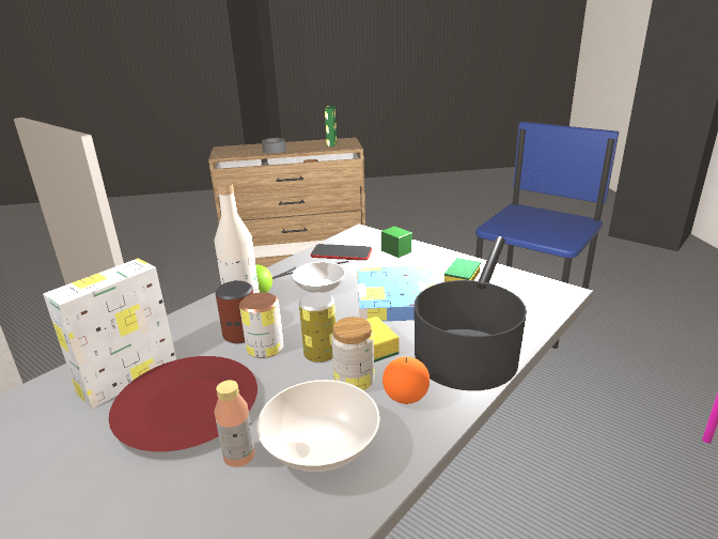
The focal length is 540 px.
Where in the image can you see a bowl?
[318,276]

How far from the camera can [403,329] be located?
3.698ft

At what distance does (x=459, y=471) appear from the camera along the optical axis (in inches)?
68.88

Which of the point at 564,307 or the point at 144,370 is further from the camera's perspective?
the point at 564,307

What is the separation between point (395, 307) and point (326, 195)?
155.4cm

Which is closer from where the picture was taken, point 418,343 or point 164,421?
point 164,421

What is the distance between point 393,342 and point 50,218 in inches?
77.00

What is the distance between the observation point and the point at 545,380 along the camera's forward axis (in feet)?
7.030

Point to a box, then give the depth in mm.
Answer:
(392, 291), 1204 mm

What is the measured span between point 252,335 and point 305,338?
0.101 meters

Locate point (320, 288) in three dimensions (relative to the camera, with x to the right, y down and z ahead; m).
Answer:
(-0.089, 0.043, 1.238)

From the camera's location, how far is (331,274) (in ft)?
4.375

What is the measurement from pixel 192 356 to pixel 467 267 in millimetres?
661

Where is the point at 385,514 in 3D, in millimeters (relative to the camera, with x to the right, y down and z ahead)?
(35, 330, 727)

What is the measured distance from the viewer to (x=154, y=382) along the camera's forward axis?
3.219 feet

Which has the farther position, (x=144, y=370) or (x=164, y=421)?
(x=144, y=370)

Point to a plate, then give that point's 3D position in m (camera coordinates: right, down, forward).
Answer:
[176,403], at (-0.315, 0.232, 0.937)

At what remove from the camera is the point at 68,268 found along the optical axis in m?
2.434

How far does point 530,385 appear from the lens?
6.945 feet

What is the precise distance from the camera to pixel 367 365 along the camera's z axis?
93.1 centimetres

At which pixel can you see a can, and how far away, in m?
(232, 309), 1.061 m
